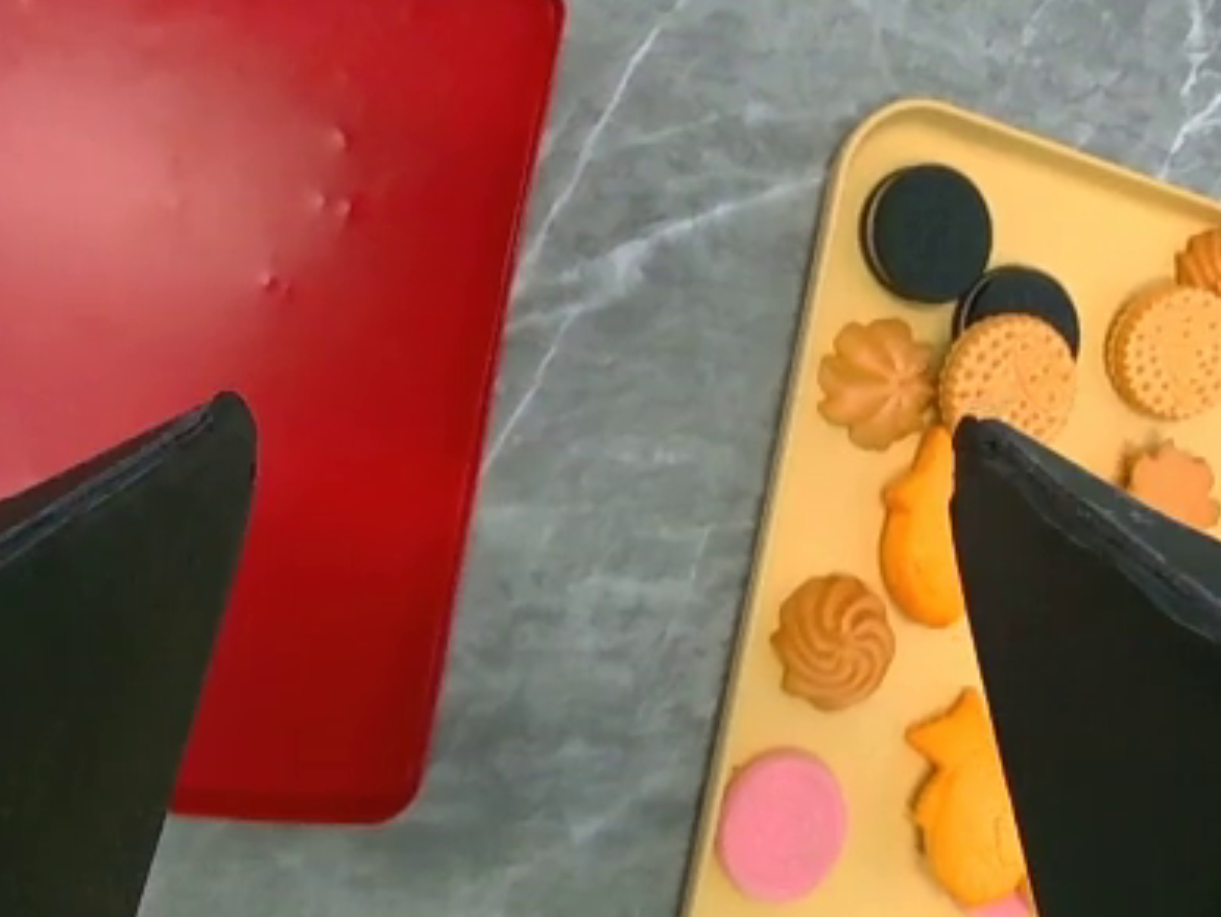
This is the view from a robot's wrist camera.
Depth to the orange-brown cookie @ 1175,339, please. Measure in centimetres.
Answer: 43 centimetres
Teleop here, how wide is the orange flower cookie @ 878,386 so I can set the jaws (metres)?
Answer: 0.04 metres
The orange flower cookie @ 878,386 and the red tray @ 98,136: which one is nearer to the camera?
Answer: the red tray
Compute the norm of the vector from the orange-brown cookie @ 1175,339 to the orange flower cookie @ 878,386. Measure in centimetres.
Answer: 12 centimetres
